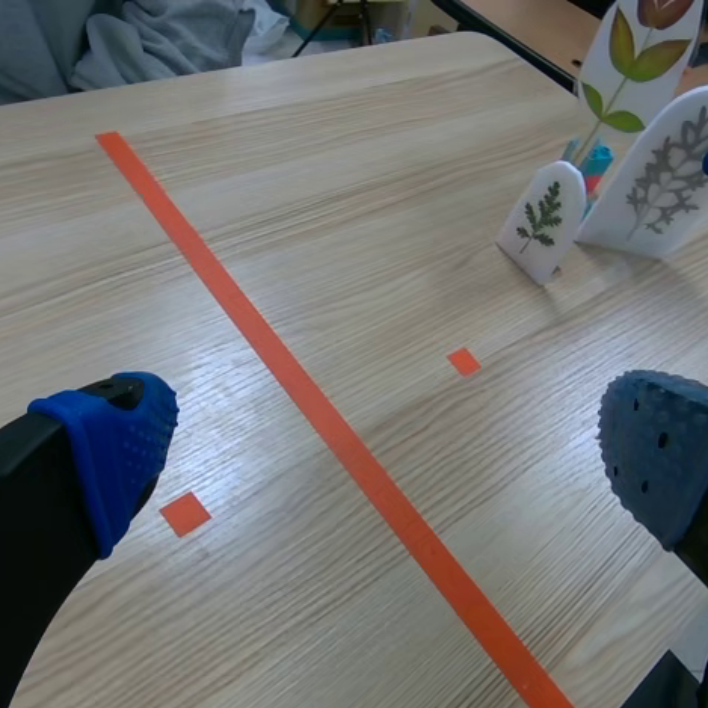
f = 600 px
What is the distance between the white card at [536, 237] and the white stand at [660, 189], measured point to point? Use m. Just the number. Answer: 0.112
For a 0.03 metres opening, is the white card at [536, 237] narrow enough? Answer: No
